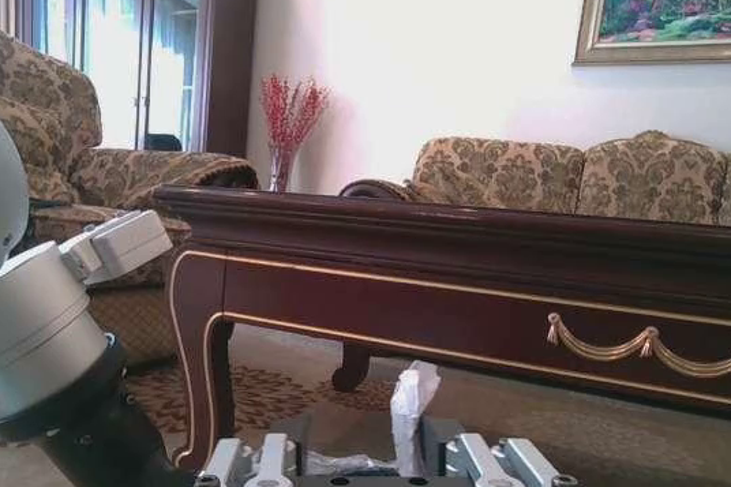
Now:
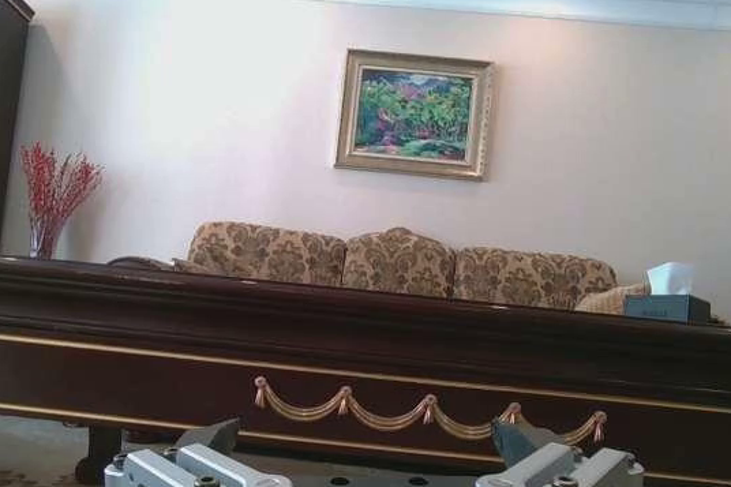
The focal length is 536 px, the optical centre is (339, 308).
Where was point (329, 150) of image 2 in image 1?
[567, 46]
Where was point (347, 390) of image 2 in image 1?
[652, 331]
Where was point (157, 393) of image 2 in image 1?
[447, 324]
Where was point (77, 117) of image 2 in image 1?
[304, 43]
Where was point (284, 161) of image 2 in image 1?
[513, 65]
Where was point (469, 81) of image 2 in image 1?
out of view
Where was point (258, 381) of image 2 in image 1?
[551, 317]
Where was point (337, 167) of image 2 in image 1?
[576, 64]
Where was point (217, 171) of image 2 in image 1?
[440, 83]
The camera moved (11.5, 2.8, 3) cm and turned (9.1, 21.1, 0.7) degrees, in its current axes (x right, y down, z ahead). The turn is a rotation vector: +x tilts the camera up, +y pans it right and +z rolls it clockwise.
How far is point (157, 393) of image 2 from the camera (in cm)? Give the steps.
Match in image 1: (447, 324)
Lens distortion: small
Without the rotation = (447, 324) rotated by (-9.1, -21.1, -0.7) degrees = (248, 411)
Shift in x = 248 - 157 = 91 px
Pixels from centre = 248 - 339 = -91 px
Depth = (focal length * move right - pixels from centre * move ahead) / shift = (536 * 11.5 - (-91) * 3) / 91 = (6164 - (-273)) / 91 = 6437 / 91 = 70.7 cm
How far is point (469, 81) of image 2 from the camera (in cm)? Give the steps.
Match in image 1: out of view, so can't triangulate
Estimated depth ~ 286.3 cm
